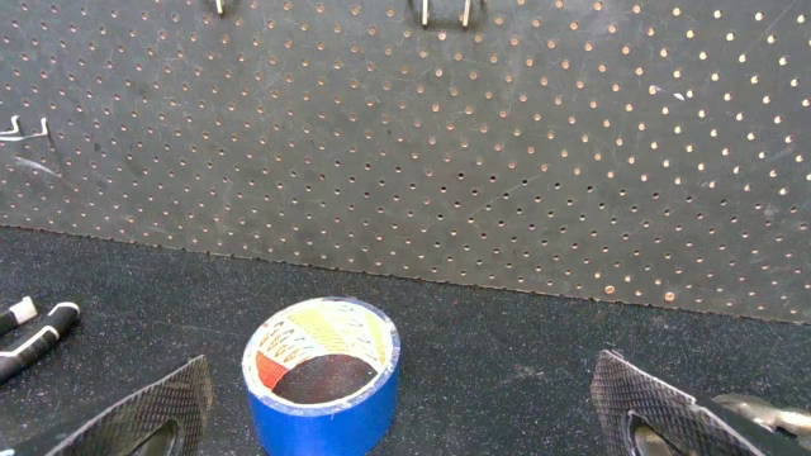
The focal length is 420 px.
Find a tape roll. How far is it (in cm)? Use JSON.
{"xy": [322, 350], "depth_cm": 29.9}
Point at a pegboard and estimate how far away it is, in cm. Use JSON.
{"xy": [550, 150], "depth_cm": 31.7}
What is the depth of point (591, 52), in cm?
28.4
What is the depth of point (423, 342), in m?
0.32
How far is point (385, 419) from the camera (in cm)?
24.6
